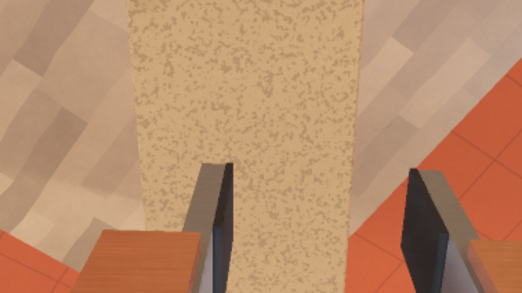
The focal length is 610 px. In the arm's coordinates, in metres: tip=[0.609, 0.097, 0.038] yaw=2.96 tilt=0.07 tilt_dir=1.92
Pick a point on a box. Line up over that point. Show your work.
Box: pixel (260, 104)
Going straight down, the gripper lands at: (300, 90)
Gap right in the picture ≈ -0.013 m
Gap up in the picture ≈ -0.004 m
Picture right, in the arm's axes = (cos(yaw), sin(yaw)) = (cos(2.96), sin(2.96)) = (-0.984, 0.181)
Picture up, in the arm's axes = (-sin(yaw), cos(yaw)) = (-0.181, -0.984)
Move = gap right · picture right + gap up · picture up = -0.013 · (-0.984, 0.181) + (-0.004) · (-0.181, -0.984) = (0.014, 0.002) m
Target = tip + move = (0.609, 0.097) + (0.014, 0.002) = (0.623, 0.099) m
Length of the move = √(0.014² + 0.002²) = 0.014 m
Lined up before moving (within 0.02 m)? 0.014 < 0.02, so yes
